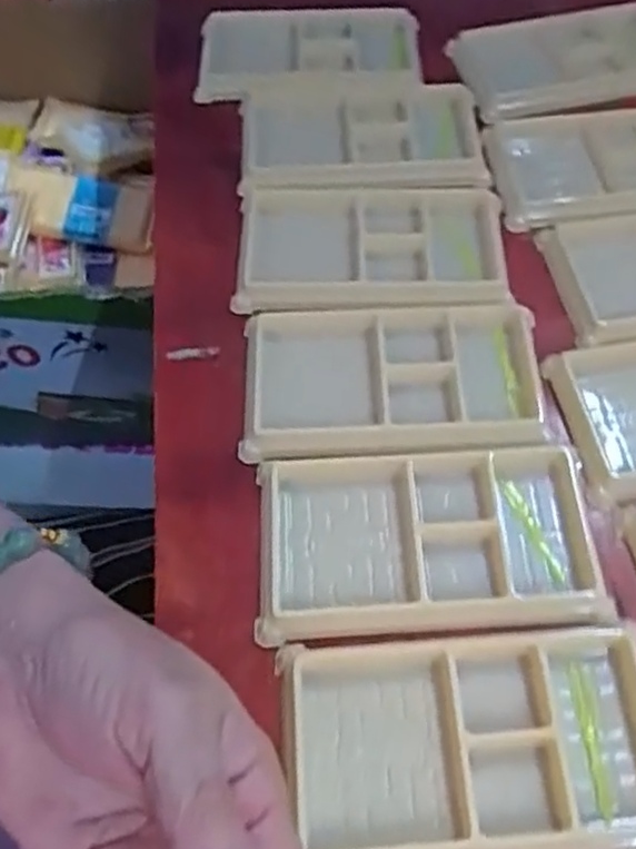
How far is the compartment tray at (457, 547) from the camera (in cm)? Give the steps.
Edge pixels: (260, 559), (591, 533)
Real span: about 13.4 cm
Span in the image = sqrt((591 - 260)^2 + (559 - 533)^2) = 332 px
Focal length: about 790 px
Distance from the camera = focal length * real span / span in the image = 790 * 13.4 / 332 = 31.9 cm
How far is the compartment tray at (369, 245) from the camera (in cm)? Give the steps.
Edge pixels: (238, 255), (502, 241)
Real span: about 13.5 cm
Span in the image = sqrt((502 - 238)^2 + (255 - 241)^2) = 264 px
Distance from the camera = focal length * real span / span in the image = 790 * 13.5 / 264 = 40.4 cm
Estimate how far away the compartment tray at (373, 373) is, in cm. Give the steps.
Edge pixels: (246, 391), (539, 371)
Real span: about 13.4 cm
Span in the image = sqrt((539 - 246)^2 + (391 - 371)^2) = 294 px
Distance from the camera = focal length * real span / span in the image = 790 * 13.4 / 294 = 36.0 cm
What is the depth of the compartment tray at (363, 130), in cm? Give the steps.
Edge pixels: (241, 138), (479, 132)
Real span: about 13.5 cm
Span in the image = sqrt((479 - 241)^2 + (138 - 132)^2) = 238 px
Distance from the camera = focal length * real span / span in the image = 790 * 13.5 / 238 = 44.8 cm
